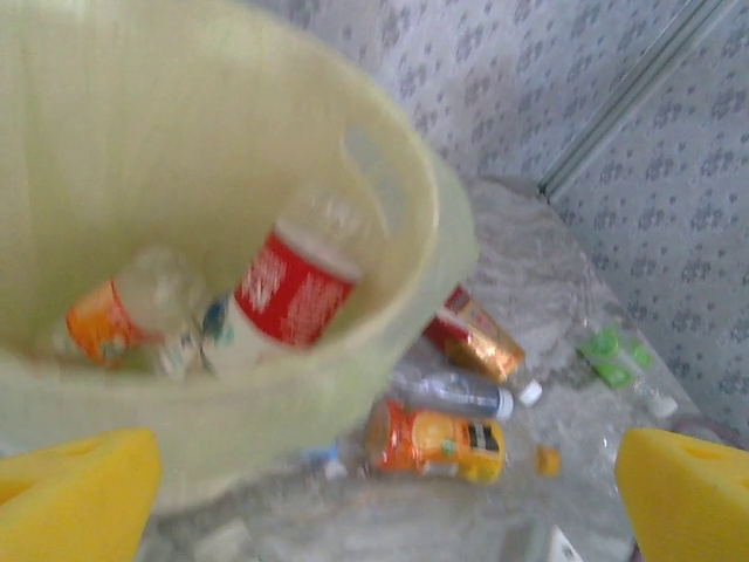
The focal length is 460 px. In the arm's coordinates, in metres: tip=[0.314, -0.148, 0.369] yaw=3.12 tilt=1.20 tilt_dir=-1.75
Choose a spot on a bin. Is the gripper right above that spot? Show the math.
Bin: pixel (427, 223)
Going straight down, the gripper lands: below the picture
Error right in the picture ≈ 0.042 m
Error up in the picture ≈ 0.139 m
Picture right, in the arm's axes = (cos(yaw), sin(yaw)) = (cos(3.12), sin(3.12)) = (-1.000, 0.022)
Picture up, in the arm's axes = (-sin(yaw), cos(yaw)) = (-0.022, -1.000)
Move = error right × picture right + error up × picture up = 0.042 × (-1.000, 0.022) + 0.139 × (-0.022, -1.000) = (-0.045, -0.138) m
Target = tip + move = (0.314, -0.148) + (-0.045, -0.138) = (0.269, -0.286) m
Distance to move = √((-0.045)² + (-0.138)²) = 0.145 m
Lined up (within 0.02 m)? 0.145 ≥ 0.02, so no
